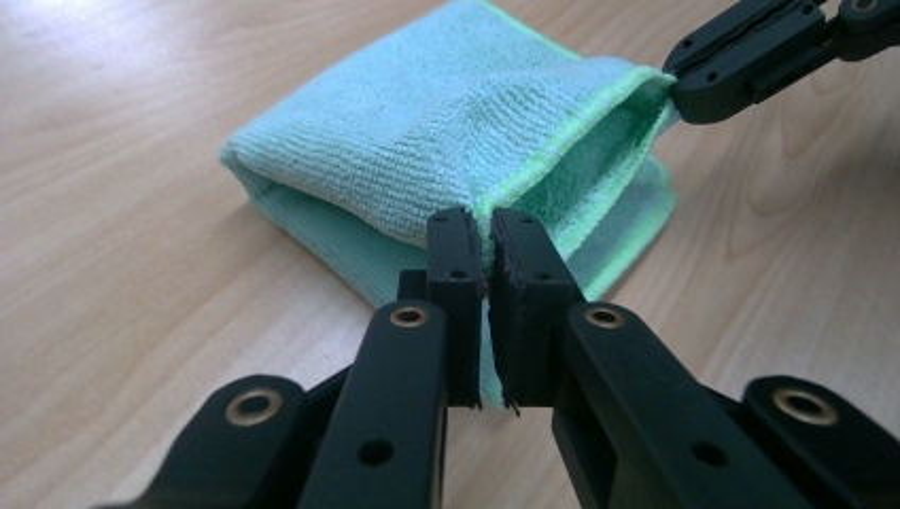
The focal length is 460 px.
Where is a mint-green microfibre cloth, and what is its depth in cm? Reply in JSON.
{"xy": [463, 115], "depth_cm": 12.5}
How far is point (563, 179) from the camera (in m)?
0.141
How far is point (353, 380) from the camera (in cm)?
6.1
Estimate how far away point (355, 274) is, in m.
0.154
